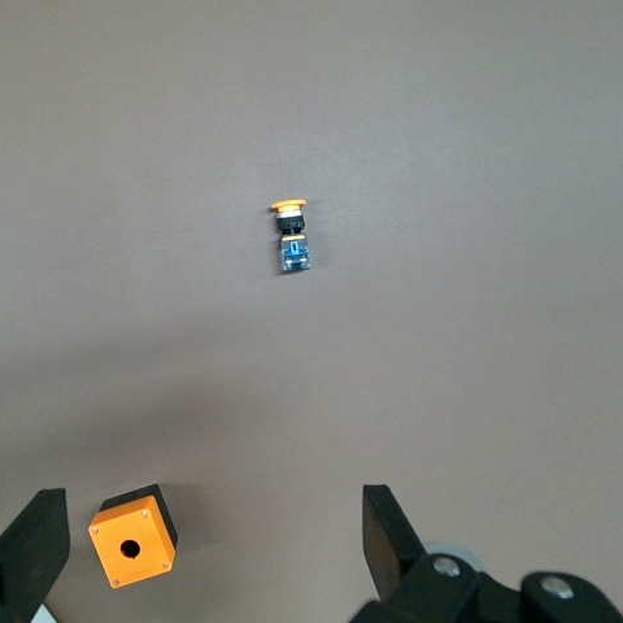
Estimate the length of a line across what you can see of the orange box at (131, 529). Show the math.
Actual size ≈ 9.4 cm
Endpoints: (120, 496), (147, 577)
Apparent size = sqrt((147 - 120)^2 + (577 - 496)^2) = 85 px
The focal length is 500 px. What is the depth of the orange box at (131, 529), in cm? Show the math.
Depth = focal length * actual size / apparent size = 500 * 9.4 / 85 = 55.3 cm
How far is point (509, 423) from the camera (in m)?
0.60
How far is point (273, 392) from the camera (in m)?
0.59
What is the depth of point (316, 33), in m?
0.55
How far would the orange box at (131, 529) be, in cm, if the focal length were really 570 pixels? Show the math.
Depth = focal length * actual size / apparent size = 570 * 9.4 / 85 = 63.0 cm
